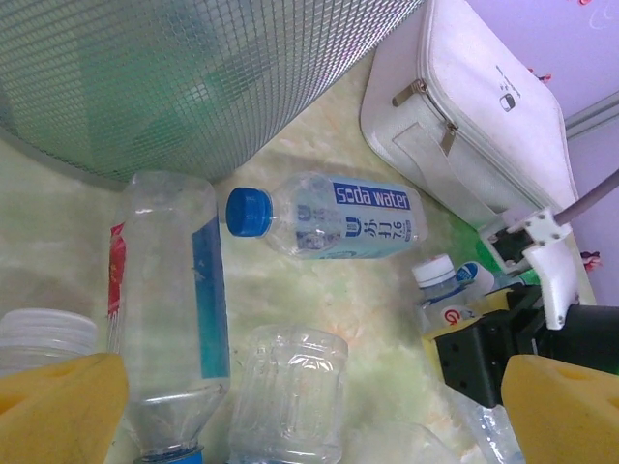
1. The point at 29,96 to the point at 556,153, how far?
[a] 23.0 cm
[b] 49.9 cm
b
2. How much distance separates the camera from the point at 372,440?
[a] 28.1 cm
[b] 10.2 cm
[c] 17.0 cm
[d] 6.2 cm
a
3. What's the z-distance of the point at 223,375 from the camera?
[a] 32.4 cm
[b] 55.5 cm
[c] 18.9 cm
c
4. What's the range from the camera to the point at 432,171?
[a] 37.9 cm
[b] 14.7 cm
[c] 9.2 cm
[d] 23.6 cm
a
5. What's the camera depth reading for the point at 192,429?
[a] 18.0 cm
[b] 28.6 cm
a
